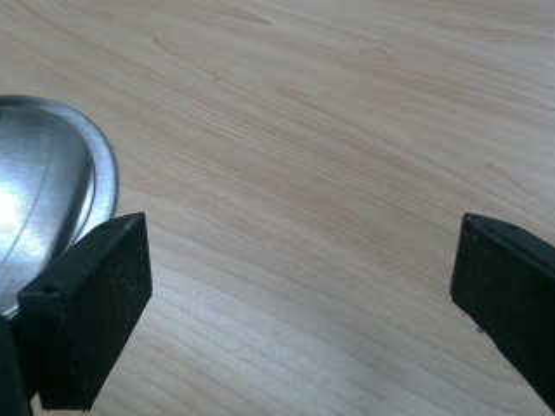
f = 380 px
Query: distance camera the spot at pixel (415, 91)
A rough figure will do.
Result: about 21cm
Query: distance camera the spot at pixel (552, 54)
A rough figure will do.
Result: about 23cm
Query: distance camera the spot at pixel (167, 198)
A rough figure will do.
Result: about 17cm
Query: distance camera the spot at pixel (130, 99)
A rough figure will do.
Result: about 21cm
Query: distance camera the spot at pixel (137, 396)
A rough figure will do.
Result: about 13cm
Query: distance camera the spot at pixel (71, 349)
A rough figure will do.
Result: about 6cm
